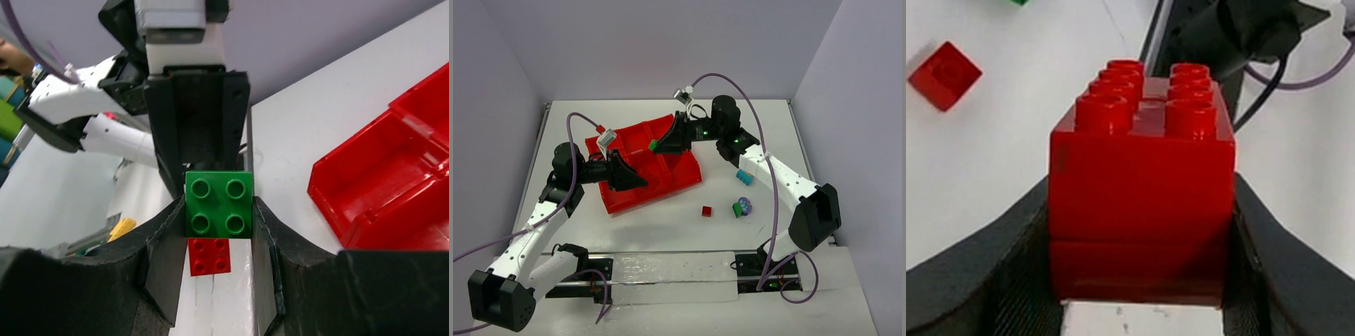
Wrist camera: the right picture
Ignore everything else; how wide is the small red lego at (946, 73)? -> Roughly 3.8 cm.
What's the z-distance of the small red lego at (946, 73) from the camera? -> Roughly 42.9 cm.
